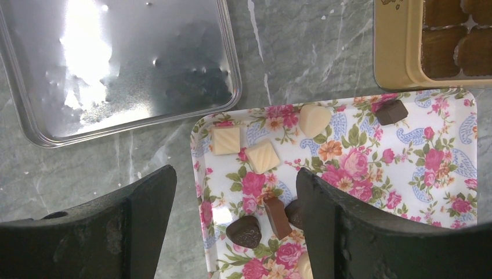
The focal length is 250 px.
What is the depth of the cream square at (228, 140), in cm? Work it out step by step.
Actual size ≈ 2.4 cm
Edge pixels: (212, 141), (239, 140)
Size in pixels = √((239 - 212)² + (141 - 140)²) = 27 px
Distance from the camera = focal length · actual size / size in pixels = 250 · 2.4 / 27 = 22.2 cm
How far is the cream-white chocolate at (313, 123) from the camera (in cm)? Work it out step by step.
Actual size ≈ 3.1 cm
Edge pixels: (310, 138), (317, 105)
Size in pixels = √((317 - 310)² + (138 - 105)²) = 34 px
Distance from the camera = focal length · actual size / size in pixels = 250 · 3.1 / 34 = 22.8 cm
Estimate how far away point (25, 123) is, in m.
0.215
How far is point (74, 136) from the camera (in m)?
0.221
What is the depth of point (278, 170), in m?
0.249
